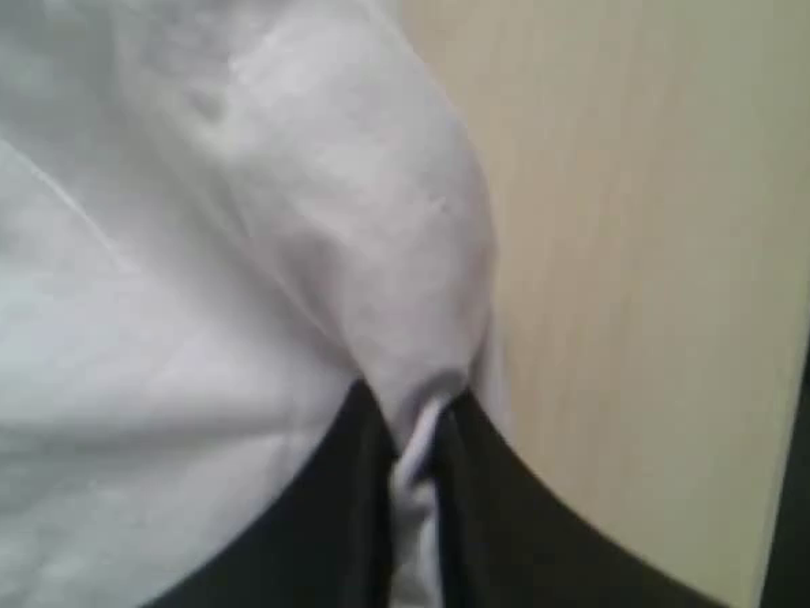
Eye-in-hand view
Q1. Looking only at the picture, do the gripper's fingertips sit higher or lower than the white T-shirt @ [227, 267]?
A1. lower

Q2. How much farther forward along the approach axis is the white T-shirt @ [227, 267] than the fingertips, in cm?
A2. 1.9

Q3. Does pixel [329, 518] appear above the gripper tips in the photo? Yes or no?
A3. no

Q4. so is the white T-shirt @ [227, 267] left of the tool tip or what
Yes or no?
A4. yes

